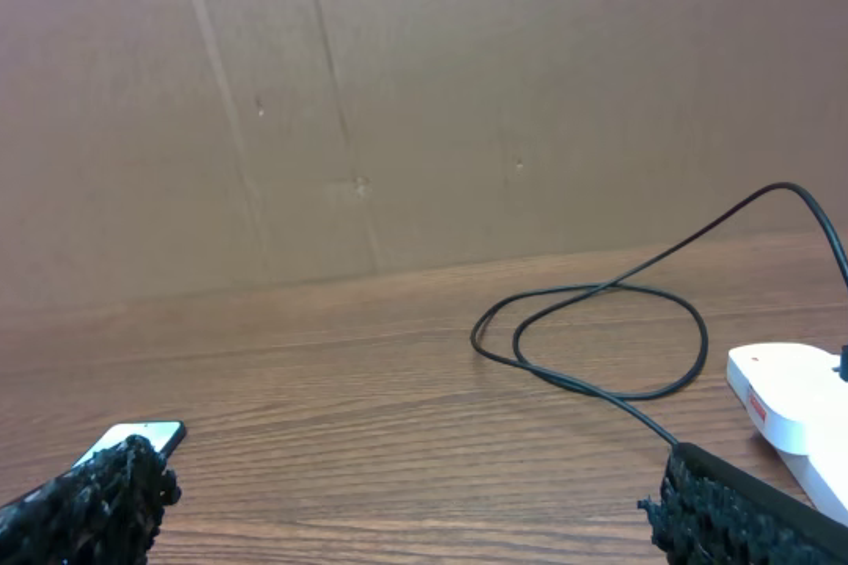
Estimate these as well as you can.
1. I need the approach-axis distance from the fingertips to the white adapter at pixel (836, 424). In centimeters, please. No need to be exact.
Approx. 13 cm.
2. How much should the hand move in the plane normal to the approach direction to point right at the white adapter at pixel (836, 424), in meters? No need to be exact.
The gripper should go 0.21 m right and 0.10 m down.
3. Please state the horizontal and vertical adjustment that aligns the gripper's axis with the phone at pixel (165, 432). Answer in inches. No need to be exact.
The sideways and vertical offset from the gripper's axis to the phone at pixel (165, 432) is 8 in left and 8 in down.
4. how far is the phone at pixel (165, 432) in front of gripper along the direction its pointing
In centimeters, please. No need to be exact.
The phone at pixel (165, 432): 25 cm.
